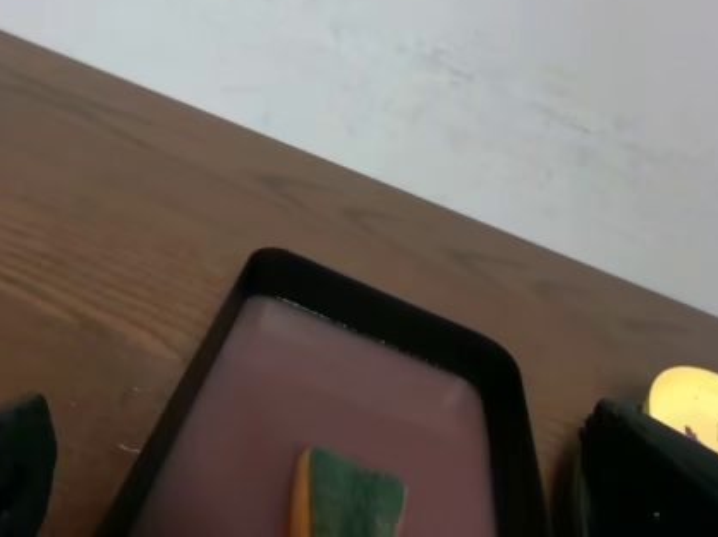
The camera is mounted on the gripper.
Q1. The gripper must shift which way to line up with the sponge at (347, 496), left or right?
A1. right

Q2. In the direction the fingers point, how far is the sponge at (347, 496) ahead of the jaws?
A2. 99mm

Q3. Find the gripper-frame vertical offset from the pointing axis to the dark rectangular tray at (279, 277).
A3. 119mm down

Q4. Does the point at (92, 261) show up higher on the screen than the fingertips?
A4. yes

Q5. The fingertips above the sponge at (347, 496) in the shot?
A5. yes

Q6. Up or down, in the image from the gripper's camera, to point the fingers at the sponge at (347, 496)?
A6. down

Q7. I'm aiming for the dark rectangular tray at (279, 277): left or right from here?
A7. left

